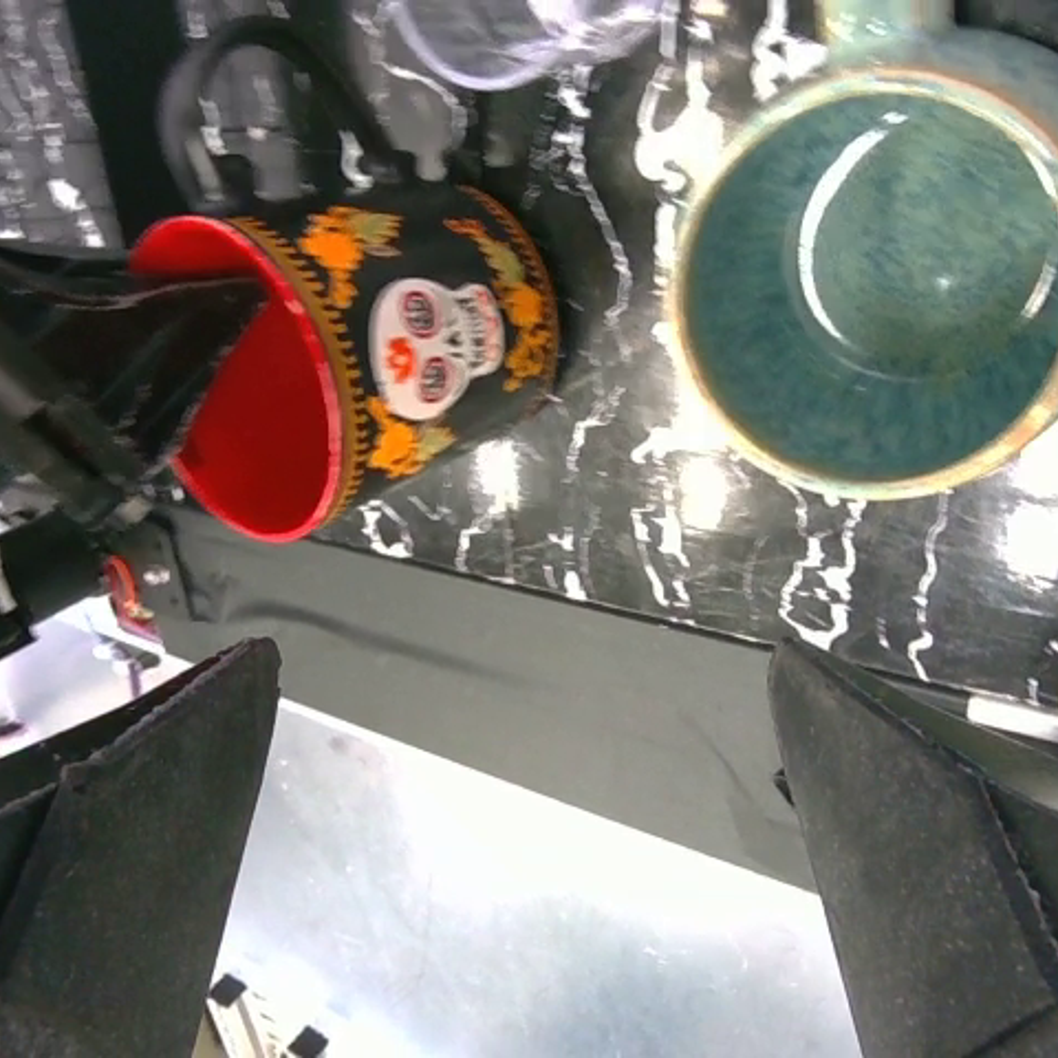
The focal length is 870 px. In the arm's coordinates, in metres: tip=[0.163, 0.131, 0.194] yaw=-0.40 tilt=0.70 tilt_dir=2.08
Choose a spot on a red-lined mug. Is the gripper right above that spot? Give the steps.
Red-lined mug: pixel (424, 331)
Going straight down, the gripper lands at: (829, 391)
Error right in the picture ≈ -0.103 m
Error up in the picture ≈ 0.024 m
Picture right, in the arm's axes = (cos(yaw), sin(yaw)) = (cos(-0.40), sin(-0.40)) = (0.921, -0.389)
Picture up, in the arm's axes = (-sin(yaw), cos(yaw)) = (0.389, 0.921)
Move = error right · picture right + error up · picture up = -0.103 · (0.921, -0.389) + 0.024 · (0.389, 0.921) = (-0.086, 0.062) m
New position = tip + move = (0.163, 0.131) + (-0.086, 0.062) = (0.077, 0.193) m
Length of the move = √((-0.086)² + 0.062²) = 0.106 m
Lined up (within 0.02 m)? 0.106 ≥ 0.02, so no
